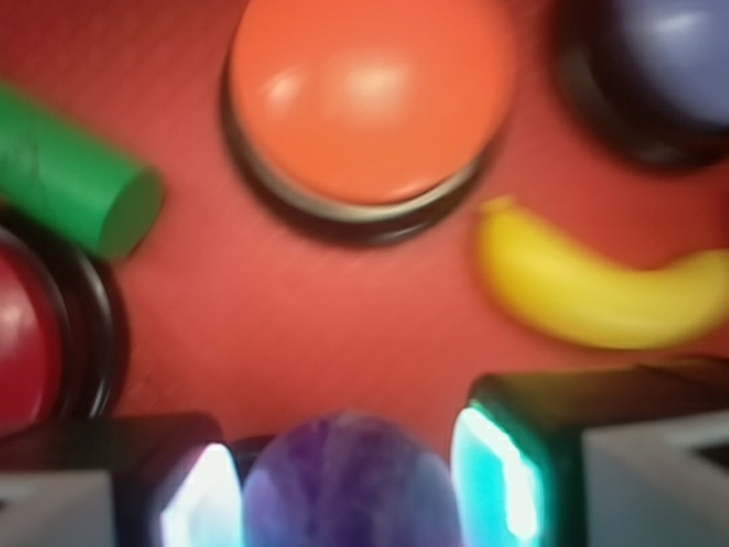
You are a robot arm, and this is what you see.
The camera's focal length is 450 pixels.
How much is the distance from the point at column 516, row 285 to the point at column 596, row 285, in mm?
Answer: roughly 22 mm
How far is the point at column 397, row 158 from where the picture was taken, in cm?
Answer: roughly 11.4 cm
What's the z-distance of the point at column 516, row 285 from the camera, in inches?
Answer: roughly 5.3 in
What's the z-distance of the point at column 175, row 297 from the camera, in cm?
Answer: roughly 13.9 cm
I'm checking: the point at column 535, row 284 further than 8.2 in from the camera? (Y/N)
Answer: N
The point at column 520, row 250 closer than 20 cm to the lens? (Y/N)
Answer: Y
